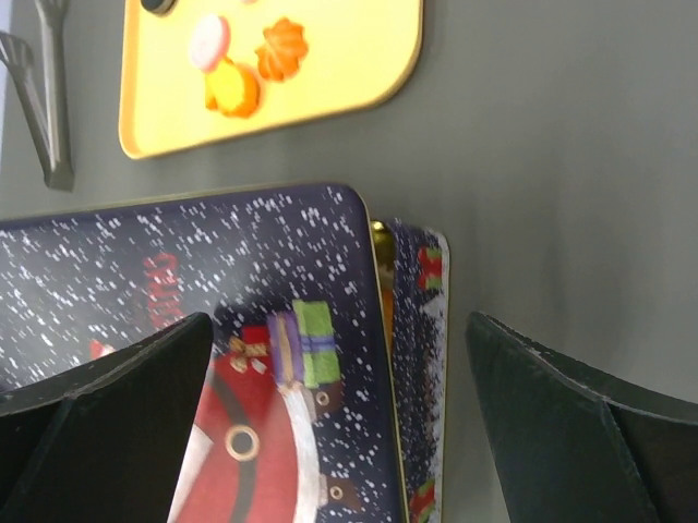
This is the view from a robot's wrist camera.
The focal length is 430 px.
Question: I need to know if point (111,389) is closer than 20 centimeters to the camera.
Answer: yes

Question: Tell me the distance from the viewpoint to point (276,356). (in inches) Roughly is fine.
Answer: 6 inches

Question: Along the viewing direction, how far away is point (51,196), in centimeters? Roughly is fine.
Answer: 51 centimeters

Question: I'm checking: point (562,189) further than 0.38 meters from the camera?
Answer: no

